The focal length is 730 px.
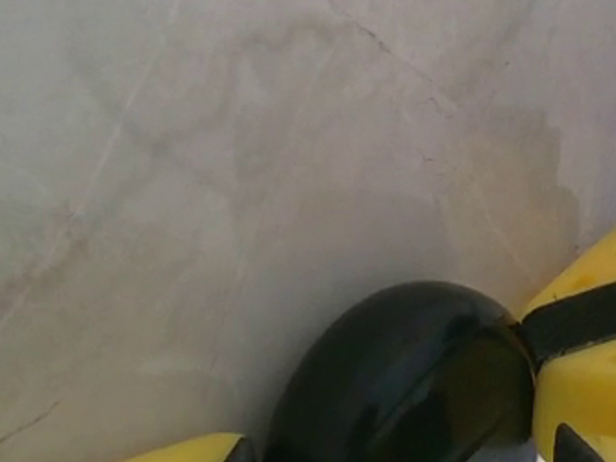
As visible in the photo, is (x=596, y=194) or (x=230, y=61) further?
(x=596, y=194)

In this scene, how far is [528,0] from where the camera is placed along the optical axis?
11.9cm

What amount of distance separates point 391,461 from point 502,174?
58mm

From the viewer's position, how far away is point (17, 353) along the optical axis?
0.079 m

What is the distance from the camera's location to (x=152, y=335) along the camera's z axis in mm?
89

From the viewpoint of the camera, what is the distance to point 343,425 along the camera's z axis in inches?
3.39

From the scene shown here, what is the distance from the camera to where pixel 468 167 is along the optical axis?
0.118 metres

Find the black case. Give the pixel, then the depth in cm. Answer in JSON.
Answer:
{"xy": [404, 437], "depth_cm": 8.9}

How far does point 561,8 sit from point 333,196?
60 millimetres

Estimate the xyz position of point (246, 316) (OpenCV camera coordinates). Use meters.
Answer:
(-0.008, 0.011, 0.096)

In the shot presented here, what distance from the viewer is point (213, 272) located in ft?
0.302

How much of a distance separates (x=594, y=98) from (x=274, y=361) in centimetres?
8.4

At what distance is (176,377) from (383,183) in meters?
0.040

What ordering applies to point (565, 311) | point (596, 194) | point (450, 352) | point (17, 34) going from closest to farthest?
point (17, 34) → point (450, 352) → point (565, 311) → point (596, 194)

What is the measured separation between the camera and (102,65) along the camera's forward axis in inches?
3.08

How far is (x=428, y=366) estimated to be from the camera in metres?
0.091

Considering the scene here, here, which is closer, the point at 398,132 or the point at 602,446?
the point at 602,446

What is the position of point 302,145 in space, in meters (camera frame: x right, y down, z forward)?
(-0.001, -0.011, 0.096)
